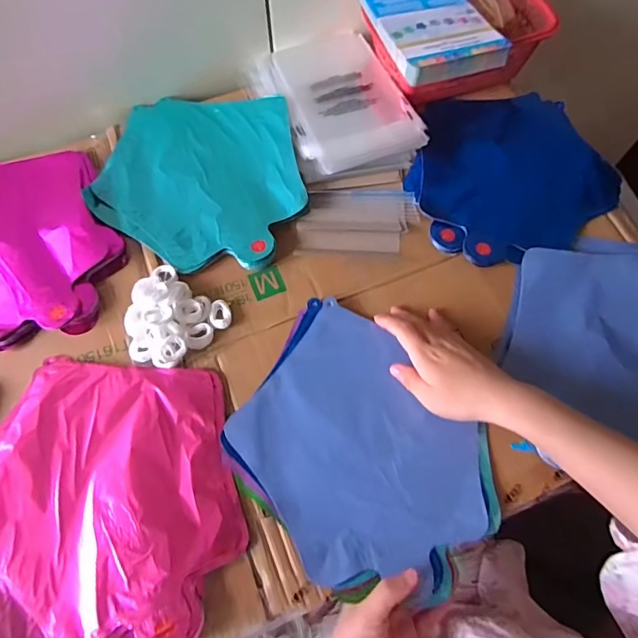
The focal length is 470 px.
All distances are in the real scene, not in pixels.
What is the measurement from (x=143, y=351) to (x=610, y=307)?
0.484m

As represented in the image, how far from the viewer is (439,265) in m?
0.512

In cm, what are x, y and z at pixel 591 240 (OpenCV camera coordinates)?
(30.6, -8.8, 53.0)

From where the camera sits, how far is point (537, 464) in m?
0.446

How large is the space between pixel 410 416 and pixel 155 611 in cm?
27.3

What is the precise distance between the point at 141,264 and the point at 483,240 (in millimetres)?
375

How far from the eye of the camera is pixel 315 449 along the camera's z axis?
0.440 m

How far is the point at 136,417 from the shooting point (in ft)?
1.445

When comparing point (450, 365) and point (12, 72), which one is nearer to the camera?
point (450, 365)

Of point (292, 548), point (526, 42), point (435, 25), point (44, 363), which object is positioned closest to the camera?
point (292, 548)

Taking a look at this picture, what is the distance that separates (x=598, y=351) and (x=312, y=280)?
0.301 metres

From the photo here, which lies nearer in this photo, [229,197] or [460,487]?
[460,487]

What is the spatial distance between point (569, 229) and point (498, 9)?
27.7 centimetres

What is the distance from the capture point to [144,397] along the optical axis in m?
0.448

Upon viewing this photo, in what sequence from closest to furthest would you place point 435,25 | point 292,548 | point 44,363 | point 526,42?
point 292,548, point 44,363, point 435,25, point 526,42

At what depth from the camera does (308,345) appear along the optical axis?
0.471m

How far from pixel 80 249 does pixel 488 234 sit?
44.6 centimetres

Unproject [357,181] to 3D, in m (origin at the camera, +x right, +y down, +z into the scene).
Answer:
(0.045, -0.161, 0.554)

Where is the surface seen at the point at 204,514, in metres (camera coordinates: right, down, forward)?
(-0.100, 0.171, 0.413)

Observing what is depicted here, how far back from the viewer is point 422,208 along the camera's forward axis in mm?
536

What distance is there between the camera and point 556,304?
499 mm

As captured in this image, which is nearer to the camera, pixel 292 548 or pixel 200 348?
pixel 292 548

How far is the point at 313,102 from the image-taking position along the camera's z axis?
573 millimetres
